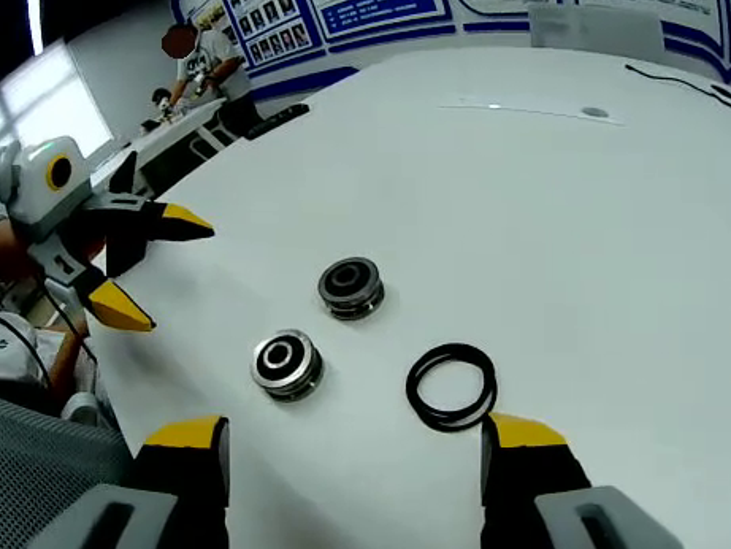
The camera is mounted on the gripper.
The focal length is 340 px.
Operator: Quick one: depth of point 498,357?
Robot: 0.169 m
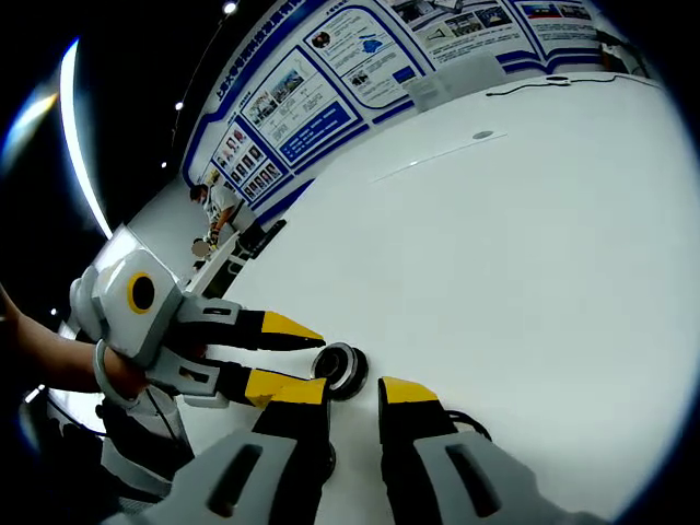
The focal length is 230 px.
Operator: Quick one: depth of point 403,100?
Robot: 1.599 m
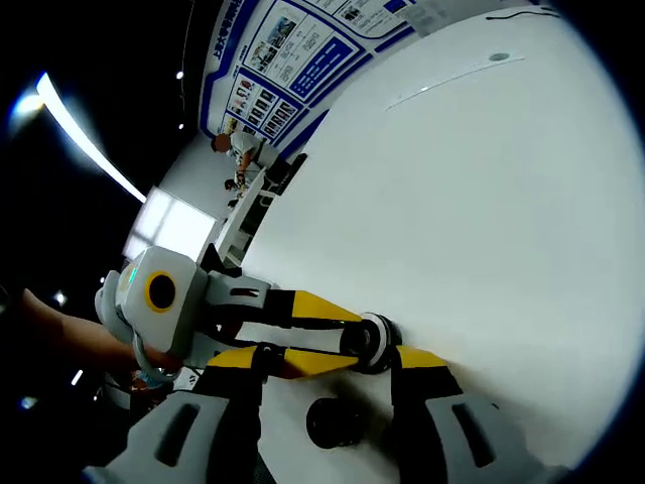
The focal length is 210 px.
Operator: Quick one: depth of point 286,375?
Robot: 0.110 m
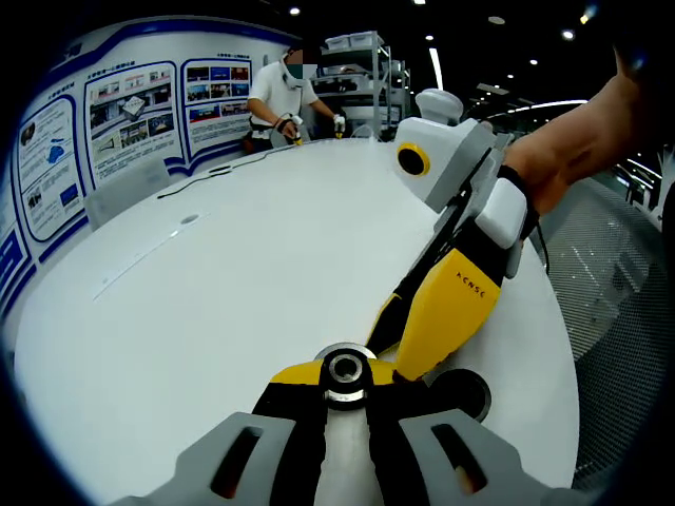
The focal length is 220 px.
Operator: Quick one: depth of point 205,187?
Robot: 0.588 m
